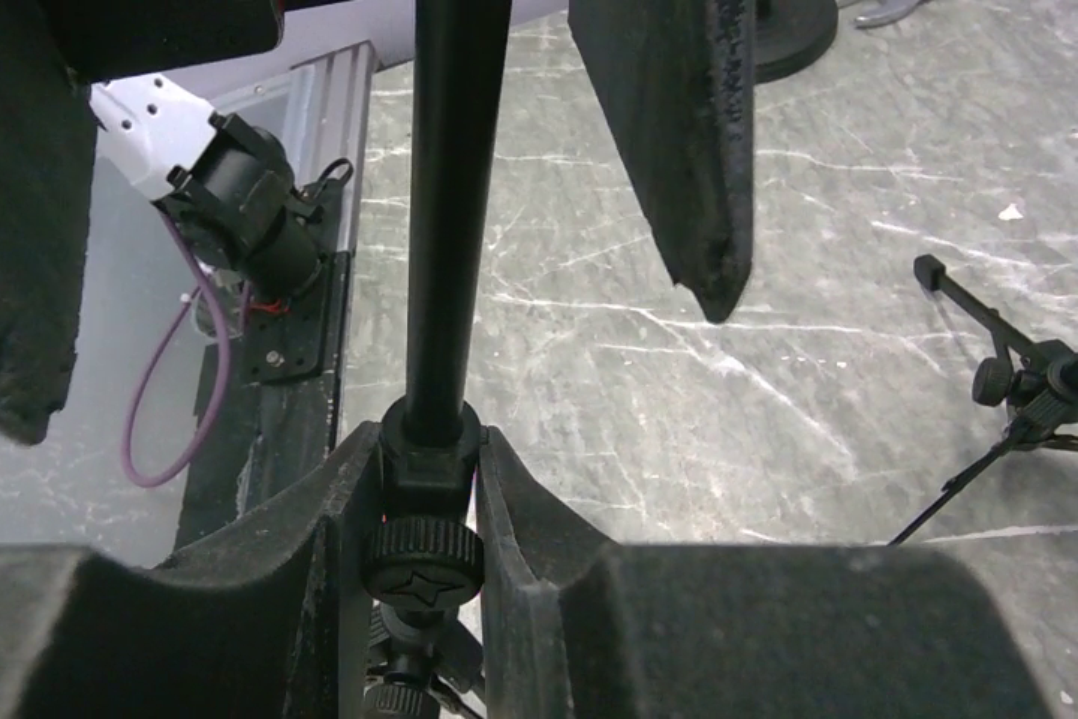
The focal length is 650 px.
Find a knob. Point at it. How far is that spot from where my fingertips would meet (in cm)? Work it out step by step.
Where the fingertips would meet: pixel (429, 438), depth ≈ 14.9 cm
Knob: pixel (991, 382), depth ≈ 28.1 cm
Ahead = object depth - fingertip depth = 28.1 - 14.9 = 13.2 cm
Right of the fingertips ≈ 24.0 cm
Down from the fingertips ≈ -0.7 cm
Distance = sqrt(ahead^2 + right^2 + down^2) = sqrt(13.2^2 + 24.0^2 + (-0.7)^2) = 27.4 cm
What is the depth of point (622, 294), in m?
0.44
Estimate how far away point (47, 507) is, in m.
0.53
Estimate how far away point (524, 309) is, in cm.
46.2
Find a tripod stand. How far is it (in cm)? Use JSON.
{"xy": [1036, 390], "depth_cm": 27.1}
